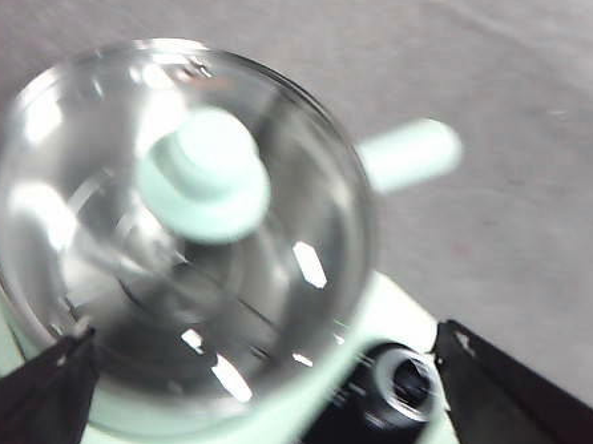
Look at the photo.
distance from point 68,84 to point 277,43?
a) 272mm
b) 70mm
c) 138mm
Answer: a
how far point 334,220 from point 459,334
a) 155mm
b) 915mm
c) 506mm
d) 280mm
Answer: a
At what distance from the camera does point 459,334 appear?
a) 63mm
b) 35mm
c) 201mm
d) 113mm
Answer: d
